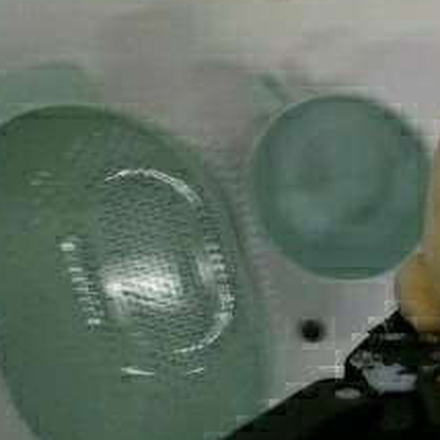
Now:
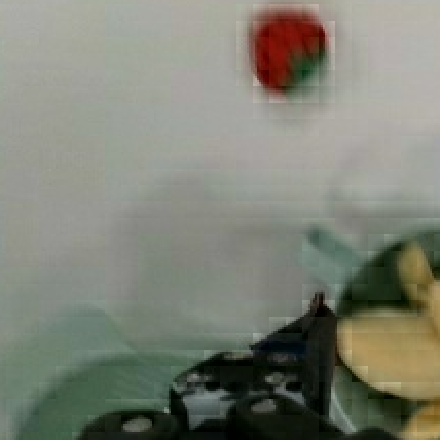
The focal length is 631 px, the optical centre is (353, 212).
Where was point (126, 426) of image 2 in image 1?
on the gripper
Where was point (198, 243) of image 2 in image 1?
[280, 293]
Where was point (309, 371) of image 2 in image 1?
on the gripper
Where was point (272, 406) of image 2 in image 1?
on the gripper
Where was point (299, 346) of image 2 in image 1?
on the gripper
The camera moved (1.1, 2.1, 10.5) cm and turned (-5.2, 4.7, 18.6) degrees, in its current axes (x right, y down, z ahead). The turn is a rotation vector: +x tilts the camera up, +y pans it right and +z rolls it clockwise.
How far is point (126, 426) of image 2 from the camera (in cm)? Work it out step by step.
Same point in image 1: it moves with the camera, so can't triangulate
Depth by eye ≈ 9.4 cm
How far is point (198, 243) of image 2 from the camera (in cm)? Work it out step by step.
Same point in image 1: (280, 293)
Lens distortion: small
With the camera's turn undone = (280, 293) rotated by (5.2, -4.7, -18.6) degrees = (249, 264)
Parallax in x = 249 - 198 = 51 px
Pixels from centre = 249 - 353 = -104 px
Depth = (focal length * move right - pixels from centre * move ahead) / parallax = (631 * 1.1 - (-104) * 10.5) / 51 = (694.1 - (-1092)) / 51 = 1786.1 / 51 = 35.0 cm
